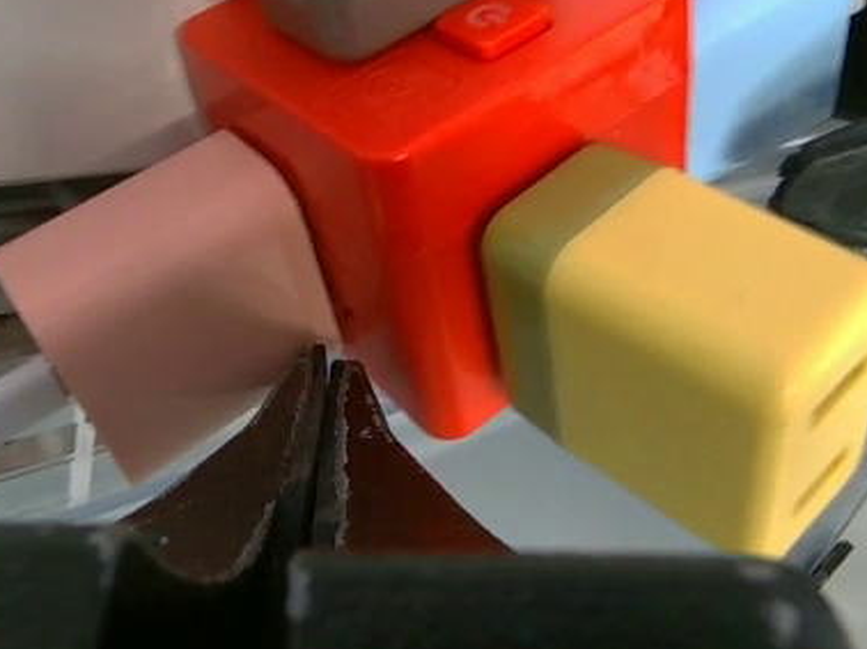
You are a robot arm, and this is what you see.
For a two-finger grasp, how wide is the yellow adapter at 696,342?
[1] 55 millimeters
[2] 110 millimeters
1
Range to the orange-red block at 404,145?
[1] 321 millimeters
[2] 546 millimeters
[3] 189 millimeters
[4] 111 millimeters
4
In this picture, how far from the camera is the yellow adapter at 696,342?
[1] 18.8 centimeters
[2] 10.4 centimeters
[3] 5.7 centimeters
2
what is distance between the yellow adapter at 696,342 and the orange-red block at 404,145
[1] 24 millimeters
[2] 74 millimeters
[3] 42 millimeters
3
